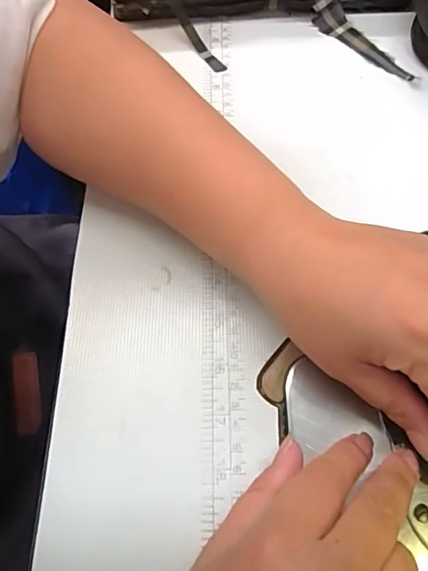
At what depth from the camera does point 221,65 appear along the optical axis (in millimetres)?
350

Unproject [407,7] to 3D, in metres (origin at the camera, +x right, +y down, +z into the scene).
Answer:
(0.161, -0.231, 0.360)

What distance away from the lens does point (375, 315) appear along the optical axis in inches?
8.01

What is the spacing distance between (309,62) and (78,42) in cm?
17.8

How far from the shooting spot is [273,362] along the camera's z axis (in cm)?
27.0

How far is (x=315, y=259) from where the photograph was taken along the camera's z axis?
0.729 feet

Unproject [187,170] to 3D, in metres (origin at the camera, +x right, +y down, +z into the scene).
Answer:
(-0.013, -0.062, 0.248)

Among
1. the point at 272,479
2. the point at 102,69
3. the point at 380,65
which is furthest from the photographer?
the point at 380,65

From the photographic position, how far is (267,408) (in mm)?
262

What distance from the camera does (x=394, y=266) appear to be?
8.41 inches

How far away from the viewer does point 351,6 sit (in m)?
0.36

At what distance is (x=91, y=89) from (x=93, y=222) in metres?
0.08

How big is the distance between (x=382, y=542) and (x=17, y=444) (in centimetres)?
33.8

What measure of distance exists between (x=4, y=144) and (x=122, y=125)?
8.1 cm

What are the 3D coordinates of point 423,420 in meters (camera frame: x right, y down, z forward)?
(0.098, 0.061, 0.225)

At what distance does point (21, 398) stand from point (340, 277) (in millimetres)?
333

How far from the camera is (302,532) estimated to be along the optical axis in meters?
0.19

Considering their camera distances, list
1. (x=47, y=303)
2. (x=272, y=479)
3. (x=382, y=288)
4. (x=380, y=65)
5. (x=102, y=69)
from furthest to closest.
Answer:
1. (x=47, y=303)
2. (x=380, y=65)
3. (x=102, y=69)
4. (x=272, y=479)
5. (x=382, y=288)

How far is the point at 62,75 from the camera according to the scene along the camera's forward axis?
26.1 centimetres

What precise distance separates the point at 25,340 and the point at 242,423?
0.865ft

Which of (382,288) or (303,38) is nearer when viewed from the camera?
(382,288)

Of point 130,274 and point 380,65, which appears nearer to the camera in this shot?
point 130,274

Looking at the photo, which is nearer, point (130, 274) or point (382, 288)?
point (382, 288)
